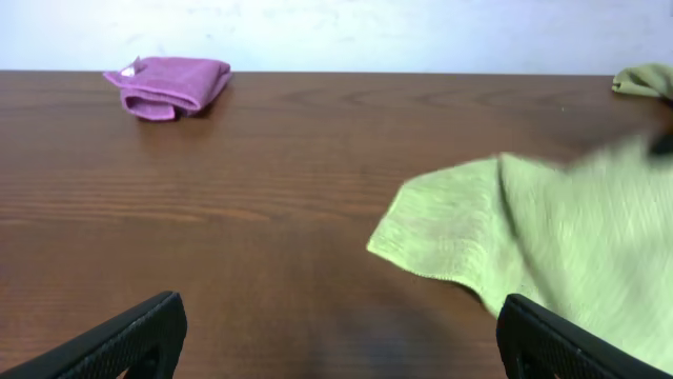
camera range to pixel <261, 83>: 55.2 centimeters.
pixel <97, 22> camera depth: 55.7 centimeters.
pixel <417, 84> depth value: 56.5 centimeters.
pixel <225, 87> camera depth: 53.5 centimeters.
